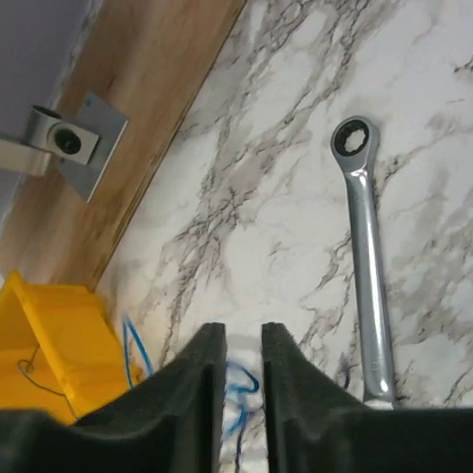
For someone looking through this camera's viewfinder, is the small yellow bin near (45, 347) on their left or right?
Left

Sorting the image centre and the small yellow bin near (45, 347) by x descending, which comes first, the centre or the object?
The centre

